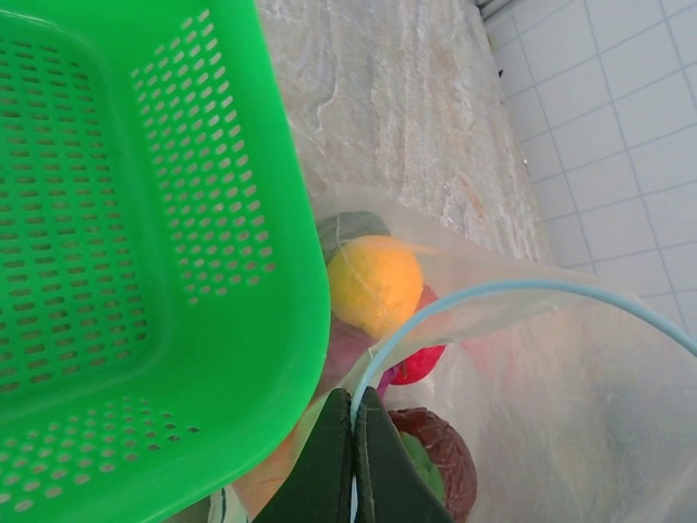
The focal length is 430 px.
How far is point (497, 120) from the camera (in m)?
0.594
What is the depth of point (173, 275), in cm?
23.1
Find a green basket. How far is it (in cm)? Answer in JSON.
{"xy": [166, 302], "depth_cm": 23.2}
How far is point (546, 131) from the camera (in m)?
0.673
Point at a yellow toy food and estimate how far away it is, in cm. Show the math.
Position in the image: (376, 278)
Opposite edges: (339, 318), (409, 248)
Span in the image = √((409 − 339)² + (318 − 248)²) = 99 px
Real span ≈ 6.0 cm
Depth = focal length × real span ÷ span in the image = 430 × 6.0 ÷ 99 = 26.1 cm
